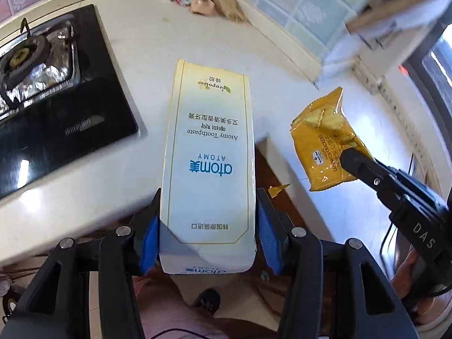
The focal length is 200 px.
Tell me the width of the pale yellow toothpaste box in the real world.
(A) 1.0 inches
(B) 1.4 inches
(C) 2.0 inches

C

What's the camera's distance to the pale yellow toothpaste box?
(A) 2.0 inches
(B) 4.2 inches

B

